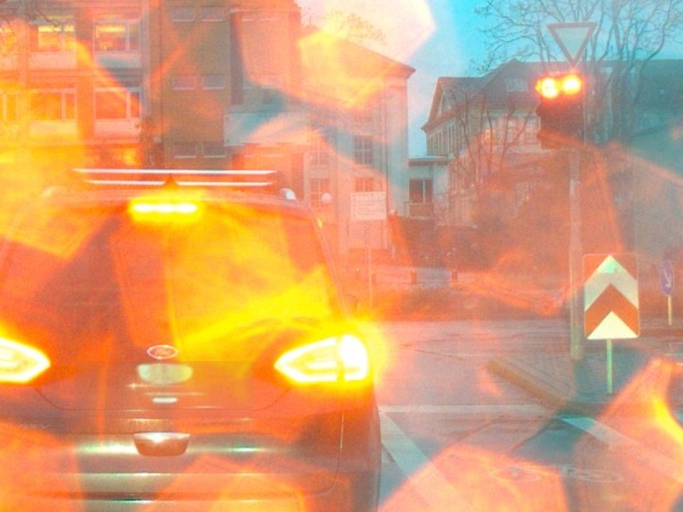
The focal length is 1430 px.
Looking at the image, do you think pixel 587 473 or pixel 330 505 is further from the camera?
pixel 587 473

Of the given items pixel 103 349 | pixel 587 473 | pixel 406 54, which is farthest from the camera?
pixel 406 54

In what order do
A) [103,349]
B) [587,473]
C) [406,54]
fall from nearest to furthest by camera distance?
1. [103,349]
2. [587,473]
3. [406,54]

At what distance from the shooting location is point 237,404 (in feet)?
18.1

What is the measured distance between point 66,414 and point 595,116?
11957 millimetres

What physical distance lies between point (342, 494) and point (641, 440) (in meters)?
6.06

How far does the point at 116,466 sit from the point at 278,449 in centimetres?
63

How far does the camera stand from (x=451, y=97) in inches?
657

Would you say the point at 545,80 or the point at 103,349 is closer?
the point at 103,349

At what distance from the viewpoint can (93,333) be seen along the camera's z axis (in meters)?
5.43

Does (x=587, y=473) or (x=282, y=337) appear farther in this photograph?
(x=587, y=473)

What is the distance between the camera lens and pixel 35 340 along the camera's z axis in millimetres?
5476

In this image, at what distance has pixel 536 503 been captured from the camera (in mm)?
13328

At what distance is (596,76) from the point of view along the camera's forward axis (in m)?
16.5

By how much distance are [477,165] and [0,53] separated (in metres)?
4.61

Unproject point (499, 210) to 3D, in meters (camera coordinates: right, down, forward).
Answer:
(1.49, -0.41, 13.56)

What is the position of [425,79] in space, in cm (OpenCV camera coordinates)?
(98, -196, 1661)

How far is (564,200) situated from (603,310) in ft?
3.41

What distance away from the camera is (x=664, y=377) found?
13.3 metres

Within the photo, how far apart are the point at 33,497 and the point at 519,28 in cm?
1204

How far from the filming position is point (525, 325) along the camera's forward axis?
1352 cm

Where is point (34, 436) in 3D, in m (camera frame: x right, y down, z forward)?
(-1.18, 0.67, 5.45)

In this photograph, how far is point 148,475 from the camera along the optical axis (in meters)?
5.44
